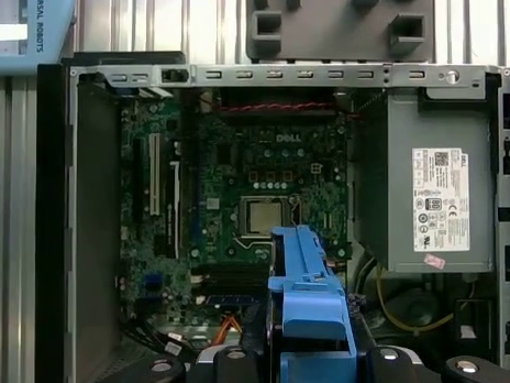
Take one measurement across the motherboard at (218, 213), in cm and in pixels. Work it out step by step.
Real size ≈ 24.3 cm
Opposite edges: (121, 212), (347, 215)
Size in the image = √((347 - 121)² + (215 - 212)²) = 226 px
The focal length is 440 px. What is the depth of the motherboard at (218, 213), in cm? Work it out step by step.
Depth = focal length · real size / size in the image = 440 · 24.3 / 226 = 47.3 cm
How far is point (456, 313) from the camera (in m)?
0.331
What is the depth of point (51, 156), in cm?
31.3
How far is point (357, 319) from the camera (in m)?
0.145
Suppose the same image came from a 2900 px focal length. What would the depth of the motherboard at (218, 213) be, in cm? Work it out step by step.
Depth = focal length · real size / size in the image = 2900 · 24.3 / 226 = 311.8 cm
